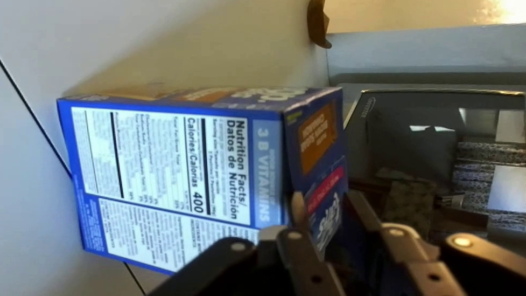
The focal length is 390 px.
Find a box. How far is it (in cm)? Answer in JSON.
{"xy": [191, 159], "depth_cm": 18.8}
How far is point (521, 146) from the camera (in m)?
0.40
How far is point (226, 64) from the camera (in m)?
0.36
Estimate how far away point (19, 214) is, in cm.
21.0
